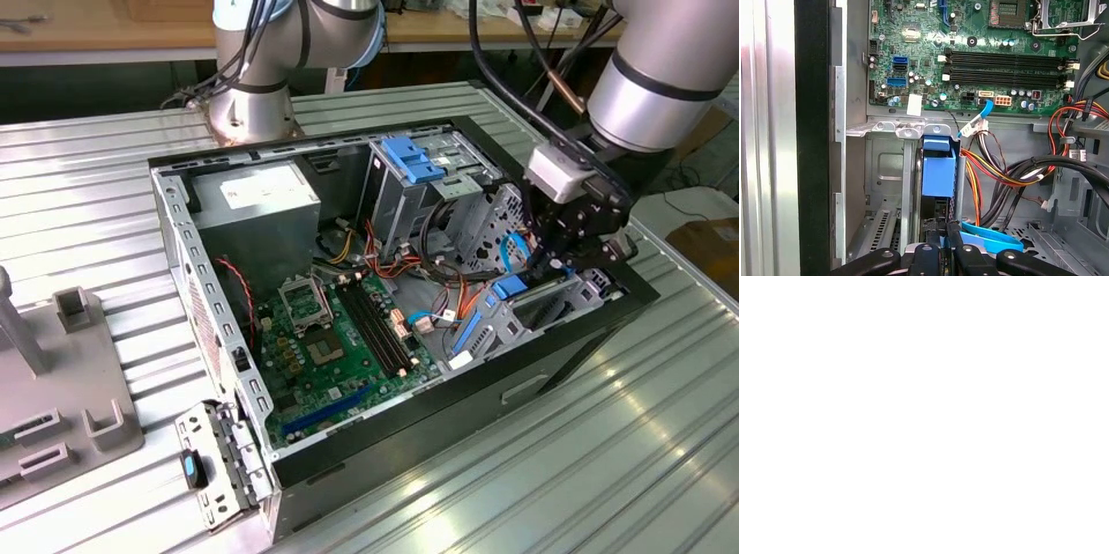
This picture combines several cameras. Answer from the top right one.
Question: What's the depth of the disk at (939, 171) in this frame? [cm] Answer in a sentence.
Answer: The disk at (939, 171) lies at roughly 15.8 cm from the camera.

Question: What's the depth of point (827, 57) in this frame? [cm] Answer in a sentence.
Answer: Point (827, 57) lies at roughly 13.3 cm from the camera.

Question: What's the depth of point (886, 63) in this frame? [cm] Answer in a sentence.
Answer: Point (886, 63) lies at roughly 28.7 cm from the camera.

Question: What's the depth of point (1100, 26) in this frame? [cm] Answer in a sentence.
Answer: Point (1100, 26) lies at roughly 26.1 cm from the camera.

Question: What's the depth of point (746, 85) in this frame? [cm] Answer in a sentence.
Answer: Point (746, 85) lies at roughly 30.7 cm from the camera.

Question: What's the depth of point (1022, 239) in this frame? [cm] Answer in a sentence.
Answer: Point (1022, 239) lies at roughly 29.1 cm from the camera.

